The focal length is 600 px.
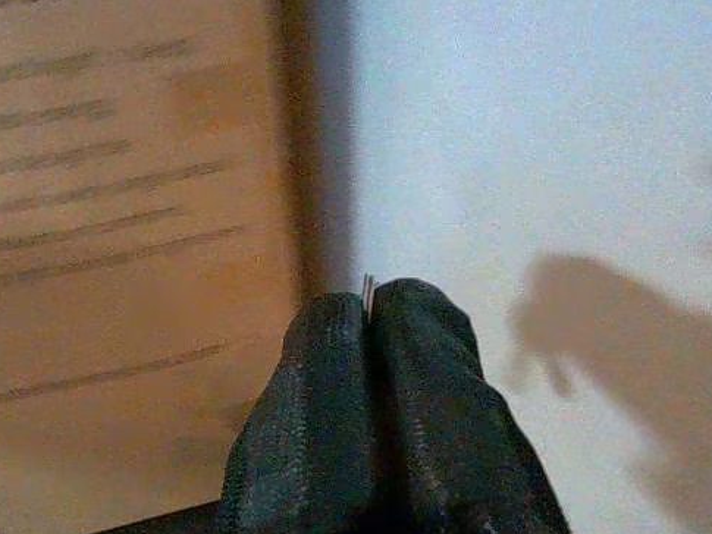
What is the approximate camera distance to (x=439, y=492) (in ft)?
0.192

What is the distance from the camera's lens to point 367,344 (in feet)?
0.272

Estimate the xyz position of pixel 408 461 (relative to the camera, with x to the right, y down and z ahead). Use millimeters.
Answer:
(5, 20, 62)

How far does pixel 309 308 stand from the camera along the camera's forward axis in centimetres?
8.6

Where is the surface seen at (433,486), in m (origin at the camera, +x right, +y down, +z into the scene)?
(0.007, 0.021, 0.059)

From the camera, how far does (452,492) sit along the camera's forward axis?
58 mm

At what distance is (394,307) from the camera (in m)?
0.084

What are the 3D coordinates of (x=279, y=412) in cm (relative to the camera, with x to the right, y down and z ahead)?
(-0.9, 1.6, 6.6)

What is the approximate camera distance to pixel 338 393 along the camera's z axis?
0.219ft

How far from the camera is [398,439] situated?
0.066 metres

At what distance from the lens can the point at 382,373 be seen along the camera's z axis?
0.077 metres

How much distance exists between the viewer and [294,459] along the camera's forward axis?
0.060m
